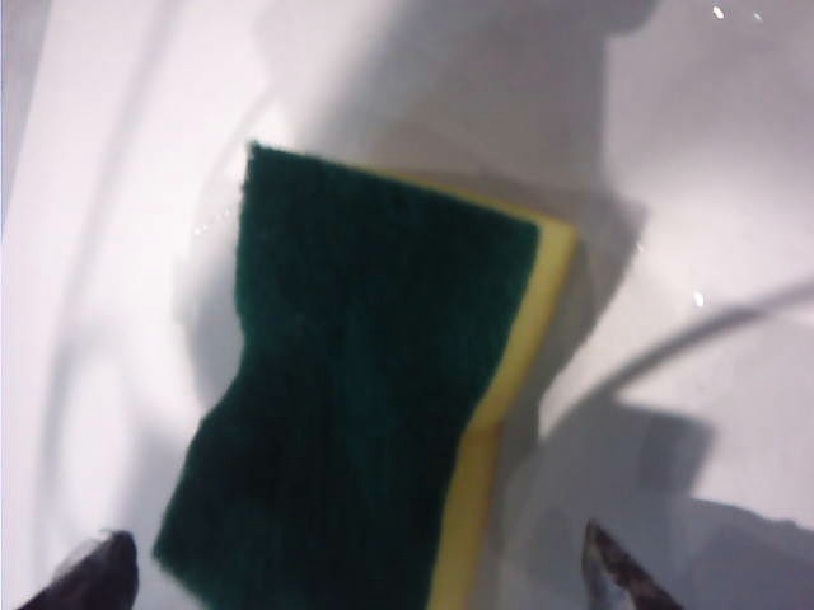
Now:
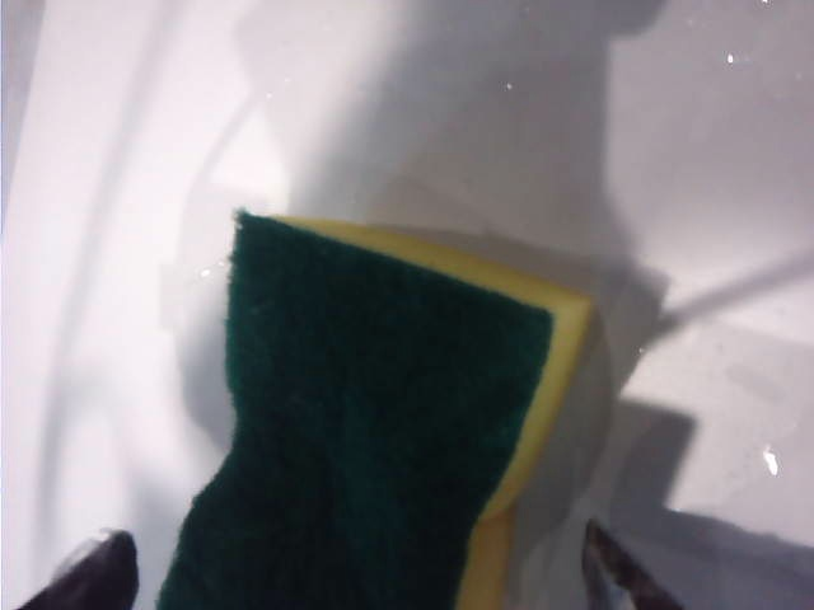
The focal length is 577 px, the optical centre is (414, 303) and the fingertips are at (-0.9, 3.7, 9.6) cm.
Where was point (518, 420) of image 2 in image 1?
[507, 324]
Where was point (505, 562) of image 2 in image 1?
[491, 479]
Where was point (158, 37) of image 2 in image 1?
out of view
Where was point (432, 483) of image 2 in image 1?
[426, 389]
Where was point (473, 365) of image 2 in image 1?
[467, 279]
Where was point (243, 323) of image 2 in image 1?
[254, 249]
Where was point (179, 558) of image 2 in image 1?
[186, 476]
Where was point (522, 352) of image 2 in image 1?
[511, 260]
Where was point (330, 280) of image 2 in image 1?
[336, 201]
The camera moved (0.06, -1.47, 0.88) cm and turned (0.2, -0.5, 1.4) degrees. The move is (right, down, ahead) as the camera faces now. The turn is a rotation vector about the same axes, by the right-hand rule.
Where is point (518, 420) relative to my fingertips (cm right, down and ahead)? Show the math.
Match in image 1: (507, 324)
Lens distortion: small
Corrected for the turn = (507, 324) rotated by (-0.2, 0.5, -1.4) degrees = (513, 324)
Shift in y = 324 - 420 = -96 px
Pixels from centre = 324 - 303 = 21 px
Depth = (focal length * move down - pixels from centre * move ahead) / shift = (577 * (-1.47) - 21 * 0.88) / (-96) = (-848.19 - 18.48) / (-96) = -866.67 / (-96) = 9.0 cm
Right of the camera = (x - centre x) * depth / focal length = (518 - 414) * 9.0 / 577 = 1.6 cm
Down from the camera = (y - centre y) * depth / focal length = (420 - 303) * 9.0 / 577 = 1.8 cm
From the fingertips = (right, down, depth) - fingertips = (1.6, 1.8, 9.0) - (-0.9, 3.7, 9.6) = (2.5, -1.9, -0.6) cm
If I closed now, would that point be between the fingertips? no
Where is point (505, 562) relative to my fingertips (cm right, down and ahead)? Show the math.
Match in image 1: (491, 479)
Lens distortion: small
Corrected for the turn = (491, 479) rotated by (-0.2, 0.5, -1.4) degrees = (501, 479)
Shift in y = 479 - 562 = -83 px
Pixels from centre = 479 - 303 = 176 px
Depth = (focal length * move down - pixels from centre * move ahead) / shift = (577 * (-1.47) - 176 * 0.88) / (-83) = (-848.19 - 154.88) / (-83) = -1003.07 / (-83) = 12.1 cm
Right of the camera = (x - centre x) * depth / focal length = (505 - 414) * 12.1 / 577 = 1.9 cm
Down from the camera = (y - centre y) * depth / focal length = (562 - 303) * 12.1 / 577 = 5.4 cm
From the fingertips = (right, down, depth) - fingertips = (1.9, 5.4, 12.1) - (-0.9, 3.7, 9.6) = (2.8, 1.7, 2.5) cm
If I closed now, would that point be between the fingertips? no
